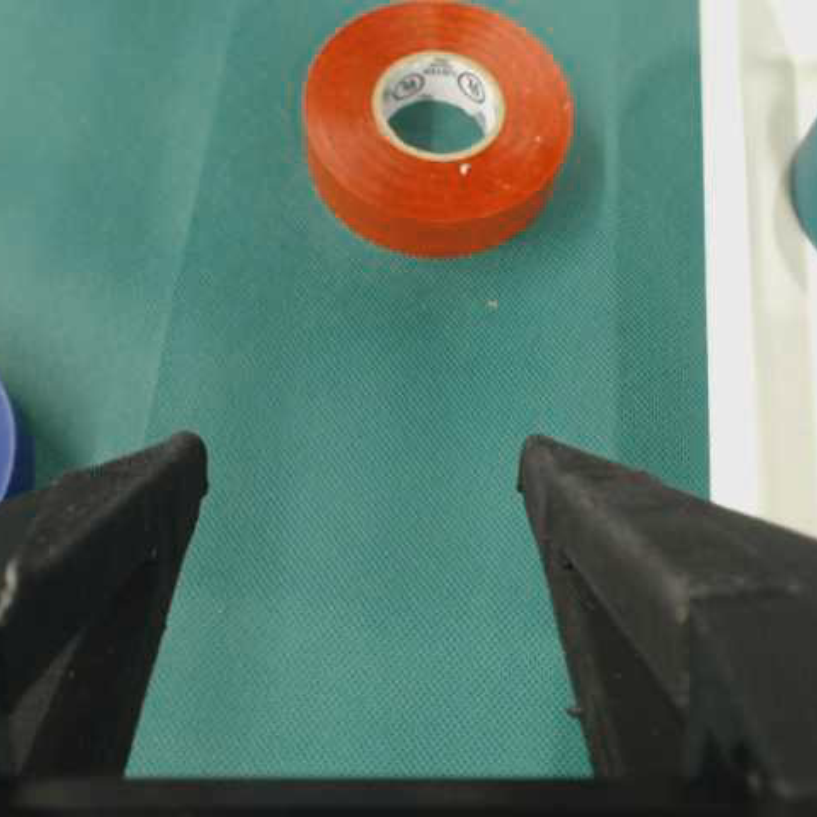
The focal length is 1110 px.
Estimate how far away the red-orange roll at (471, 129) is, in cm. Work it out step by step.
Real size ≈ 7.3 cm
Edge pixels: (305, 129), (572, 129)
Size in the image = 572 - 305 = 267 px
Distance from the camera = focal length × real size / size in the image = 1110 × 7.3 / 267 = 30.3 cm
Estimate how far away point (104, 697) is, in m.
0.12
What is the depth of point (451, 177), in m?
0.29
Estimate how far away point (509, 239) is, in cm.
30.8
